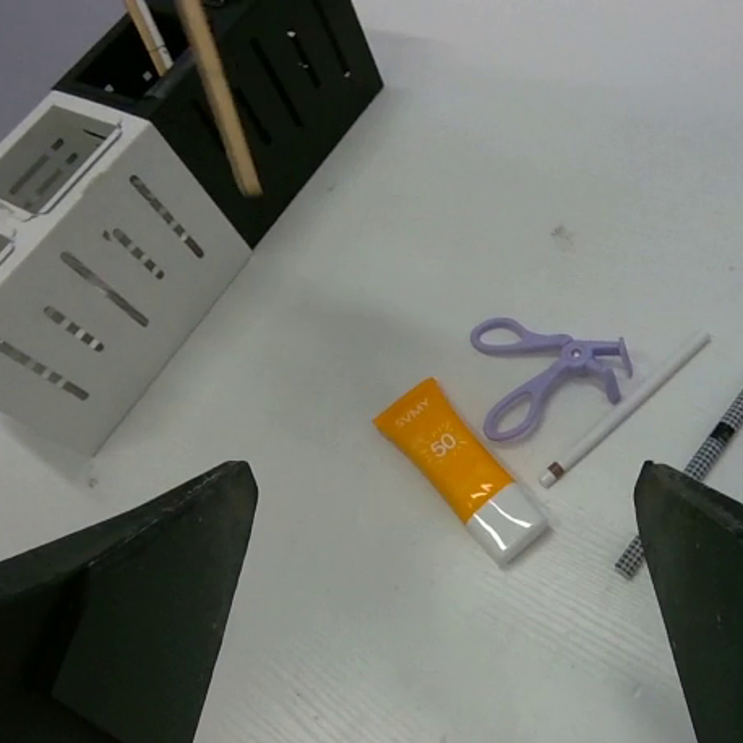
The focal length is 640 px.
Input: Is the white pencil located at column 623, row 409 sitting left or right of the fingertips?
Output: Right
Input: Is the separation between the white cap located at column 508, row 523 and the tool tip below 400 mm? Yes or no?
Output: Yes
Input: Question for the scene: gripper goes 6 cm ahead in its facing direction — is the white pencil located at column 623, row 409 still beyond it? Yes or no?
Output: Yes
